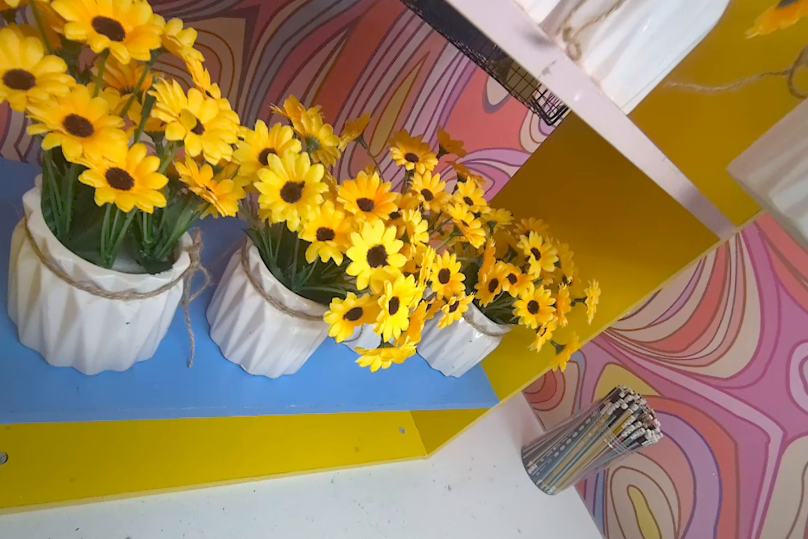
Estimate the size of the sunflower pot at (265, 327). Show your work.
Real span ≈ 8.2 cm
Edge pixels: (219, 282), (306, 359)
Span in pixels = √((306 − 219)² + (359 − 282)²) = 116 px
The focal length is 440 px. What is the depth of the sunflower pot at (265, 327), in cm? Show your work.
Depth = focal length × real span ÷ span in pixels = 440 × 8.2 ÷ 116 = 31.1 cm
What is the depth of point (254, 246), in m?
0.294
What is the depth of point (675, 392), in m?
0.719
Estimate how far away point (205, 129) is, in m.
0.191
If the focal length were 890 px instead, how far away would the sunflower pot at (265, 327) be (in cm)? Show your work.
Depth = focal length × real span ÷ span in pixels = 890 × 8.2 ÷ 116 = 62.9 cm
